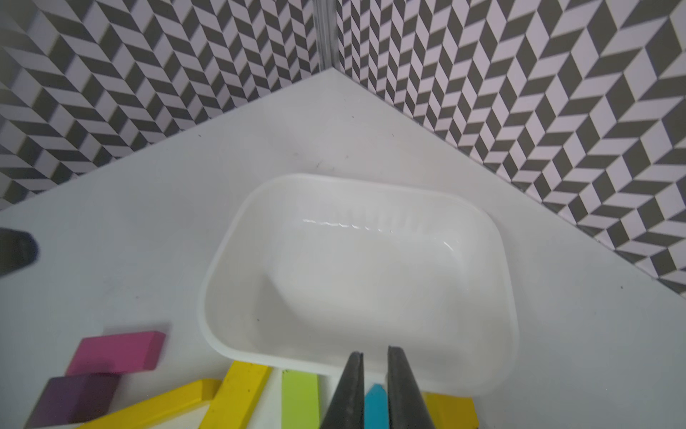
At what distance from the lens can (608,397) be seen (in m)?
0.22

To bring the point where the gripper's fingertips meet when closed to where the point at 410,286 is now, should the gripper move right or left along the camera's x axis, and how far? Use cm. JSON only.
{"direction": "right", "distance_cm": 5.3}

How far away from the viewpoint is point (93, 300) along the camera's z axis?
239 mm

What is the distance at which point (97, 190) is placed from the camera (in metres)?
0.32

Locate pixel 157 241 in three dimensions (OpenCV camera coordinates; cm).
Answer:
(-23.1, 2.1, 27.7)

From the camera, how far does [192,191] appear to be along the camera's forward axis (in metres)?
0.32

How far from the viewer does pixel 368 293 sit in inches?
9.94

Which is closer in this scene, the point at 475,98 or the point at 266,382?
the point at 266,382

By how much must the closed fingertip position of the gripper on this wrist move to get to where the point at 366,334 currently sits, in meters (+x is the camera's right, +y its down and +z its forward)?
(0.005, 0.051, 0.138)

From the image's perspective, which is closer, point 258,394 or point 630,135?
point 258,394

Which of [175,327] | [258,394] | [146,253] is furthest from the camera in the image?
[146,253]

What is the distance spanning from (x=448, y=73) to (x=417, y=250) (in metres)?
0.25

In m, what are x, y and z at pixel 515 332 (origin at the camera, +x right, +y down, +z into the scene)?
(0.120, 0.078, 0.182)

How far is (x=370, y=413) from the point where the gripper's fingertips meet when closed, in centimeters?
11.4

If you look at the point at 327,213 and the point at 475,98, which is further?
the point at 475,98

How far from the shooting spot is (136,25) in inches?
12.86

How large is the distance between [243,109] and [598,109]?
0.50 meters

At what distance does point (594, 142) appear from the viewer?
26.5 cm

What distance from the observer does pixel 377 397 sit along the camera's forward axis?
0.18m

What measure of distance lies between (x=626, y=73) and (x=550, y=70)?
0.06 m

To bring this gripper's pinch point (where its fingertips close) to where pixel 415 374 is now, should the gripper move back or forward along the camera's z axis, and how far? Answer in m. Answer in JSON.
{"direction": "forward", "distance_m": 0.117}

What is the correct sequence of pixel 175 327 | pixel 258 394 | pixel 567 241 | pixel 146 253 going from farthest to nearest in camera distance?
pixel 567 241 → pixel 146 253 → pixel 175 327 → pixel 258 394

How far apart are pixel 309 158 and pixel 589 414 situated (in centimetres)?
40.5

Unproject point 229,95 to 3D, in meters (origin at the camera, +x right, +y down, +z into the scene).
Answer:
(-0.240, -0.224, 0.455)

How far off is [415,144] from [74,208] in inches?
18.44

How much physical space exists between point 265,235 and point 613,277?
16.52 inches

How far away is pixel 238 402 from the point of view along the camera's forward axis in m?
0.20
